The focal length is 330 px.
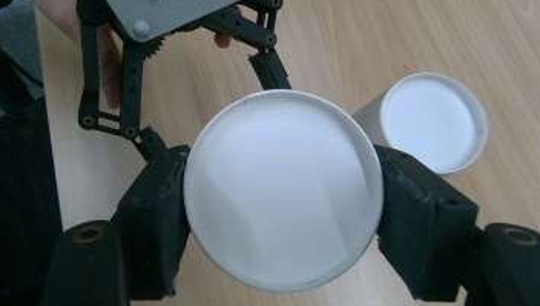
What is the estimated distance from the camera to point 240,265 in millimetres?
84

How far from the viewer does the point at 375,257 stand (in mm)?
322

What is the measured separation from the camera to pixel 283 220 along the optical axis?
86 mm

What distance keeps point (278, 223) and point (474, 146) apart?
142 millimetres

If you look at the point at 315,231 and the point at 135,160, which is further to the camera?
the point at 135,160

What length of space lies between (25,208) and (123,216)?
38.6 centimetres

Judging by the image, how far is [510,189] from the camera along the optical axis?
349mm

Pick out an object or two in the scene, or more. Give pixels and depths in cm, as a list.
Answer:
- single white paper cup (283, 199): 8.7 cm

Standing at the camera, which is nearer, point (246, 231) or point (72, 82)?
point (246, 231)

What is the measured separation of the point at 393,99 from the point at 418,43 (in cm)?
25.4

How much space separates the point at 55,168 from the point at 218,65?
0.199 metres

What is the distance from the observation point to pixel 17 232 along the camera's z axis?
348 mm

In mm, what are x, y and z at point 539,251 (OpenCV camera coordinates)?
(48, 17, 62)

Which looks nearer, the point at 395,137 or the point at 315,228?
the point at 315,228

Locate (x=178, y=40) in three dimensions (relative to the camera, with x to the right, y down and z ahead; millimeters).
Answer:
(-103, -126, 368)

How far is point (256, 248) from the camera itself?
0.085 m

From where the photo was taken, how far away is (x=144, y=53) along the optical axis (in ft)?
0.578

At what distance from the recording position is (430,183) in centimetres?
7.8
